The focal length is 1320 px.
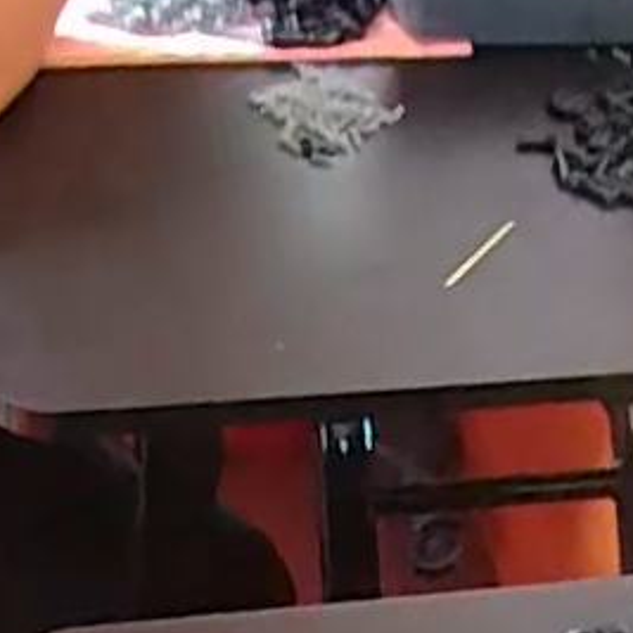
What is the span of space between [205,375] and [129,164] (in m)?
0.155

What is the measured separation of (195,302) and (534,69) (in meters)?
0.269

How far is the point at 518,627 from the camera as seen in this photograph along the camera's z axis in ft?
1.384

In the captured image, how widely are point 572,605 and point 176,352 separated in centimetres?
17.2

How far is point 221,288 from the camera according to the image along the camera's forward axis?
535mm

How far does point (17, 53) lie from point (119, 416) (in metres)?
0.212

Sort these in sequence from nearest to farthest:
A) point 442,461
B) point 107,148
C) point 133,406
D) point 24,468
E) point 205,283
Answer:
point 133,406 < point 205,283 < point 107,148 < point 442,461 < point 24,468

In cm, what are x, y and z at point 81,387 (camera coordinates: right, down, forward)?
(-8.8, 2.7, 49.6)

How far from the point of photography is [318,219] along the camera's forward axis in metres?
0.589

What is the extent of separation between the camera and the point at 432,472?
2.251 ft

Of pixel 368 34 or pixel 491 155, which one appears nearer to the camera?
pixel 491 155

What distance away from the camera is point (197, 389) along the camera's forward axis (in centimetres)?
48.8

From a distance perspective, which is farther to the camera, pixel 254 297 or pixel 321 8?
pixel 321 8

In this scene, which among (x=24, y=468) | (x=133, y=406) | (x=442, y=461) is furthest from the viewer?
(x=24, y=468)

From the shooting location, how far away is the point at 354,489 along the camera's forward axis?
68.7cm

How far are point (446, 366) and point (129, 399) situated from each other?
0.120m

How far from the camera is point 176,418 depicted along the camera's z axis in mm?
497

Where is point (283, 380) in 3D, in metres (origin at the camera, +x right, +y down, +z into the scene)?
(-0.012, 0.023, 0.486)

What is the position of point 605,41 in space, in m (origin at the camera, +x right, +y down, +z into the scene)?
(0.158, -0.150, 0.724)

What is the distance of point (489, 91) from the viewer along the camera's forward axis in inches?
27.03

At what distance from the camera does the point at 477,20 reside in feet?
2.285

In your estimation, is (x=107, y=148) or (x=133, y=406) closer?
(x=133, y=406)

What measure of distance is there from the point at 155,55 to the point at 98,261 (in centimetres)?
15.8
